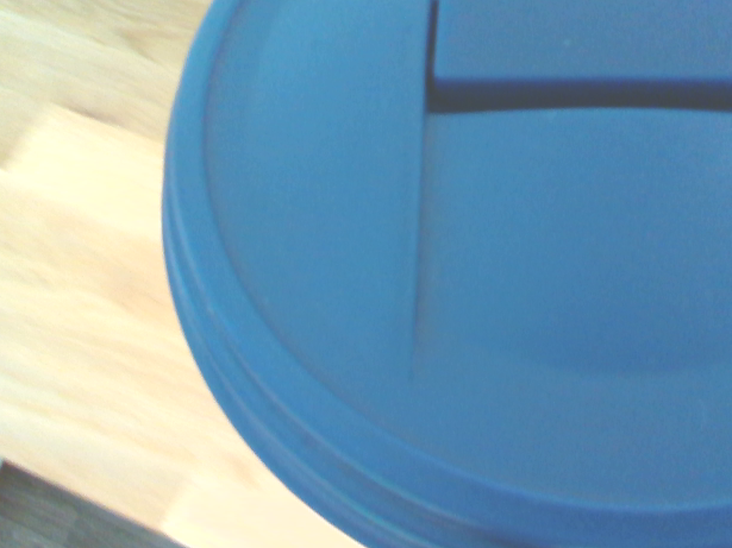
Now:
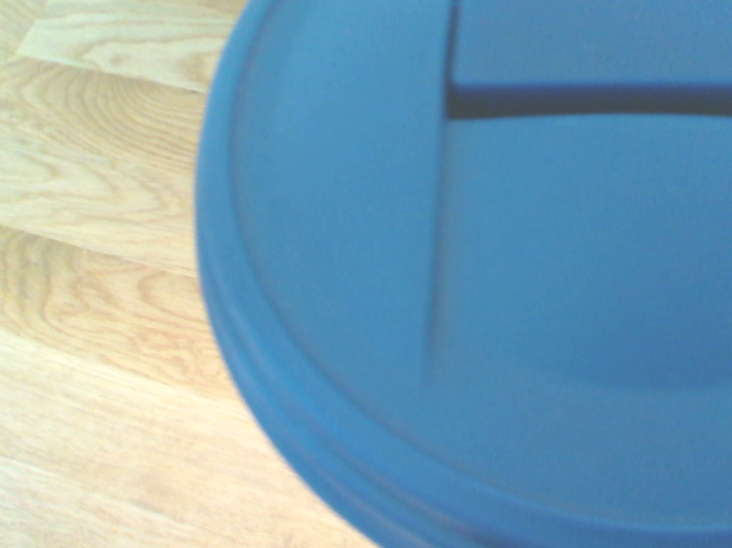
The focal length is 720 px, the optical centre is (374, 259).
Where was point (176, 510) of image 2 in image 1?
out of view
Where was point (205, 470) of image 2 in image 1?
[16, 55]
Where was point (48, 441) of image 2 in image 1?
out of view
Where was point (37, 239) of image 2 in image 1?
out of view
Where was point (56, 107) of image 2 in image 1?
out of view
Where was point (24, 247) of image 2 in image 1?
out of view
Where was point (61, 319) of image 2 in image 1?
out of view
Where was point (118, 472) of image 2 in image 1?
out of view
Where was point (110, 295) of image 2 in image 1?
out of view
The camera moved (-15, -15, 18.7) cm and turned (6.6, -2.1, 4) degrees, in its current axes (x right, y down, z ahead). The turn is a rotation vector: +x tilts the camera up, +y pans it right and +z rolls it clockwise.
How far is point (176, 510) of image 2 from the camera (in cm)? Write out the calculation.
Match in image 1: out of view, so can't triangulate
Depth by eye ≈ 30.1 cm
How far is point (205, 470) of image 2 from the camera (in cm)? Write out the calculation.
Match in image 1: (16, 55)
Lens distortion: small
With the camera's turn undone = (16, 55) rotated by (-6.6, 2.1, -4) degrees = (46, 168)
Parallax in y = 168 - 470 = -302 px
Pixels from centre = 168 - 259 = -91 px
Depth = (focal length × move down - pixels from centre × move ahead) / parallax = (720 × (-15) - (-91) × 18.7) / (-302) = (-10800 - (-1701.7)) / (-302) = -9098.3 / (-302) = 30.1 cm
